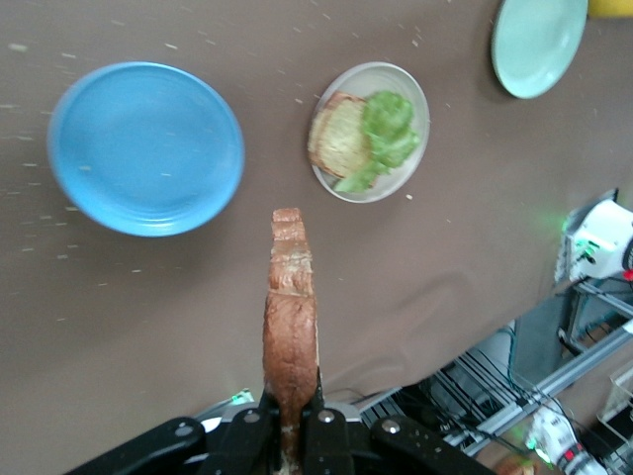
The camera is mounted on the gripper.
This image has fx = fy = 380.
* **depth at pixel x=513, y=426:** 1413 mm.
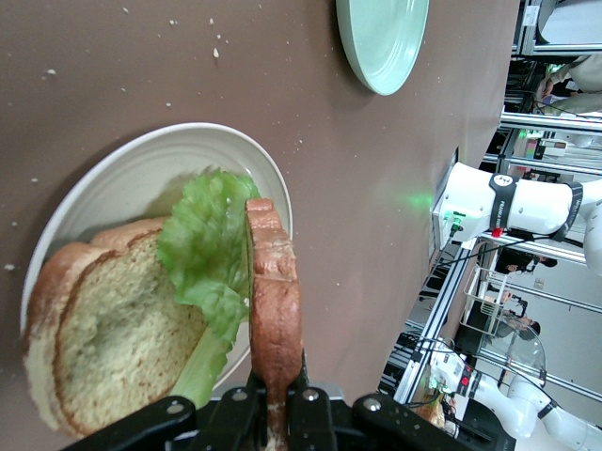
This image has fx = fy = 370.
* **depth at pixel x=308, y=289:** 427 mm.
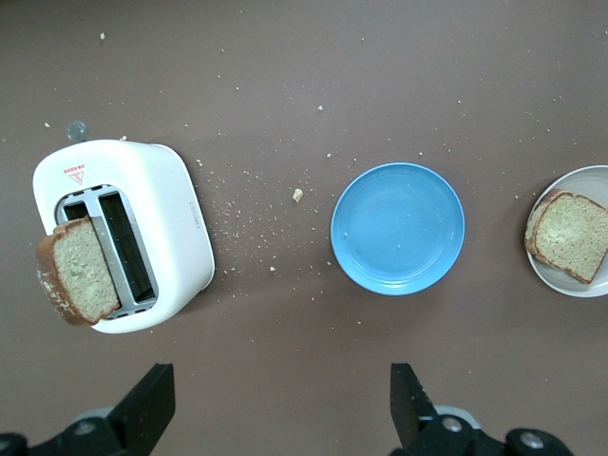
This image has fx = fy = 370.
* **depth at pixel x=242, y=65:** 530 mm.
